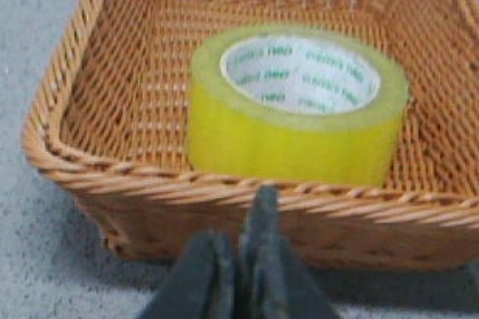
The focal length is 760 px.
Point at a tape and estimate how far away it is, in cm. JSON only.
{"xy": [290, 133], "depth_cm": 33.8}
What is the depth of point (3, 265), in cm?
33.7
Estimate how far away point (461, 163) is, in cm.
39.9
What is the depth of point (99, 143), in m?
0.372
